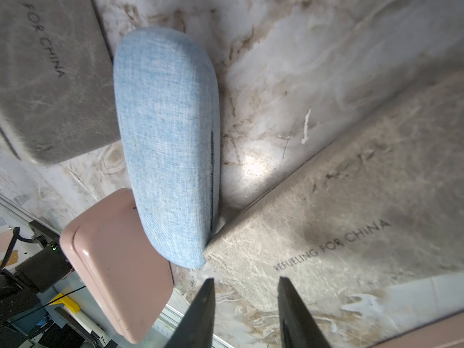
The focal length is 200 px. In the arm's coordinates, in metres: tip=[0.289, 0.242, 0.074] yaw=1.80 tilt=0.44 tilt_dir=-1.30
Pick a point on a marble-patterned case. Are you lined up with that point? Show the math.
Marble-patterned case: at (367, 199)
Spot straight below the gripper: (267, 251)
Offset right in the picture ≈ 0.040 m
Offset up in the picture ≈ 0.045 m
Picture right, in the arm's axes = (cos(yaw), sin(yaw)) = (cos(1.80), sin(1.80)) = (-0.227, 0.974)
Picture up, in the arm's axes = (-sin(yaw), cos(yaw)) = (-0.974, -0.227)
Move = offset right * picture right + offset up * picture up = 0.040 * (-0.227, 0.974) + 0.045 * (-0.974, -0.227) = (-0.053, 0.029) m
Target = tip + move = (0.289, 0.242) + (-0.053, 0.029) = (0.236, 0.271) m
Distance to move = sqrt((-0.053)^2 + 0.029^2) = 0.060 m
Lined up (within 0.02 m)? 0.060 >= 0.02, so no
